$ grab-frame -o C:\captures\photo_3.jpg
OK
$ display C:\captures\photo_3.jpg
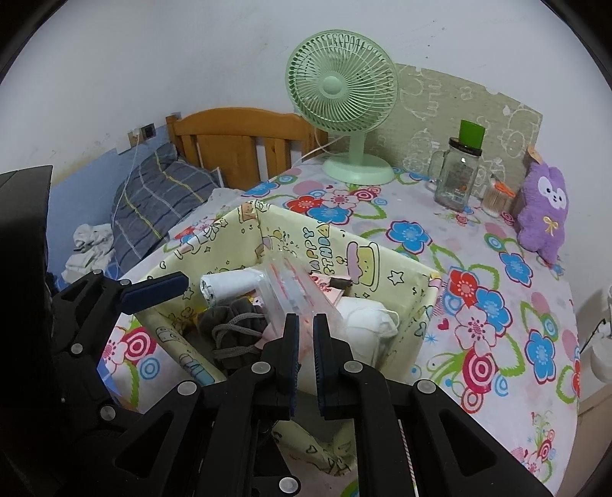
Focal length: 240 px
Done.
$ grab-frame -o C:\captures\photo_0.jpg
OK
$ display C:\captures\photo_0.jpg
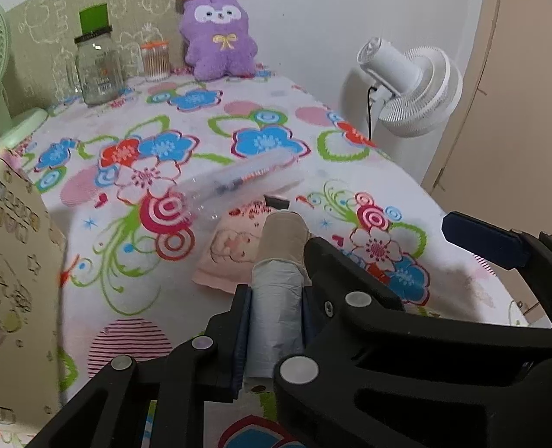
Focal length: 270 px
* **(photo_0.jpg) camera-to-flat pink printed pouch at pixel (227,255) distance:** 6.5 inches.
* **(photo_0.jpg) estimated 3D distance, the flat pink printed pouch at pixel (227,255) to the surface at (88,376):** 4.7 inches.
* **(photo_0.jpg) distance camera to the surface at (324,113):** 13.4 inches.
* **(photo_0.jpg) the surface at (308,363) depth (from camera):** 2.0 inches.
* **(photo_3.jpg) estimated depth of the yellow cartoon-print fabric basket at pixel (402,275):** 6.9 inches.
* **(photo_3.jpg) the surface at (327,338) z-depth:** 3.9 inches.
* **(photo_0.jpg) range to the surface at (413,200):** 9.0 inches.
